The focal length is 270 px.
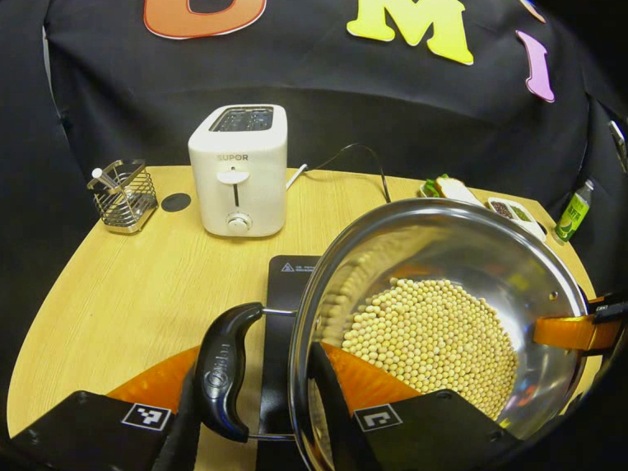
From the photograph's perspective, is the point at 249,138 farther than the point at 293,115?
No

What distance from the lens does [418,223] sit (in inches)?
7.45

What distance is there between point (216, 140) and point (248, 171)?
56 millimetres

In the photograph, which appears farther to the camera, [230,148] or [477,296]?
[230,148]

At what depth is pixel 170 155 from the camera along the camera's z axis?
51.5cm

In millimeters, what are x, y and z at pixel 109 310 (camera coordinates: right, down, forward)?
(-233, 103, 226)

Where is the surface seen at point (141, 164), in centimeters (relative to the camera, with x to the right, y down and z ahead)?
(-25.6, -12.6, 32.2)

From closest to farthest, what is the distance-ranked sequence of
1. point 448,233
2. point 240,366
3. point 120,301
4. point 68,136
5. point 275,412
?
point 240,366
point 275,412
point 448,233
point 120,301
point 68,136

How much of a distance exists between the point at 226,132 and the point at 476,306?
33.7cm

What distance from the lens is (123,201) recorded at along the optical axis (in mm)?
293

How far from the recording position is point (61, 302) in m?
0.207

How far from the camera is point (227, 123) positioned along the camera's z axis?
0.304 m

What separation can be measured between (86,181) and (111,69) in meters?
0.370

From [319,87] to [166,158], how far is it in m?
0.391

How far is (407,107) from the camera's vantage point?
1.658 ft

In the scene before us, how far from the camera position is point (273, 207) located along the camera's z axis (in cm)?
32.9

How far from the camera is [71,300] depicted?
0.216 meters

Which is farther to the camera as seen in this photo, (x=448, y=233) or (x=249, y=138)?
(x=249, y=138)

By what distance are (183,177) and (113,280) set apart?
286 mm

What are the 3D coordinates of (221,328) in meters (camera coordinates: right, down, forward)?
(-0.041, 0.049, 0.109)

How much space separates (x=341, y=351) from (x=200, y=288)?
215mm

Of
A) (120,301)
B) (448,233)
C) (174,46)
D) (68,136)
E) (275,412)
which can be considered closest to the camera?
(275,412)

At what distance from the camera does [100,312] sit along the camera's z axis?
0.724ft
